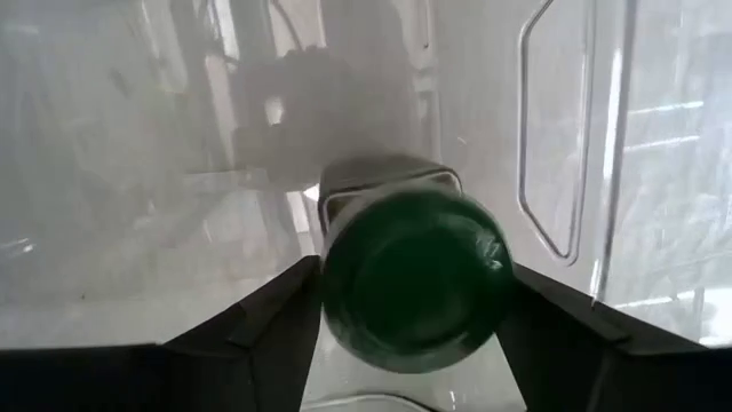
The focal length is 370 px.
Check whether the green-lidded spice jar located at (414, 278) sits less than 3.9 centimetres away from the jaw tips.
yes
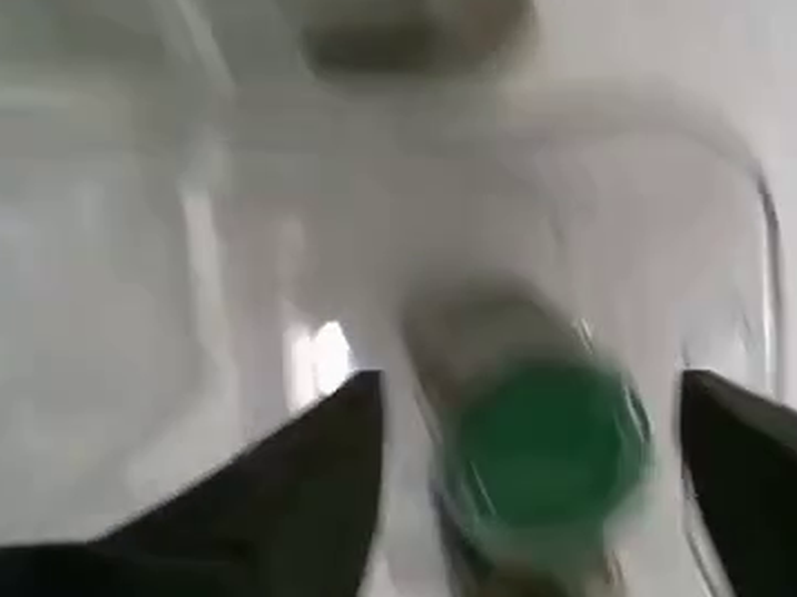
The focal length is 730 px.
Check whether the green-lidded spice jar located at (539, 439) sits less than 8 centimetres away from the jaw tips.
yes
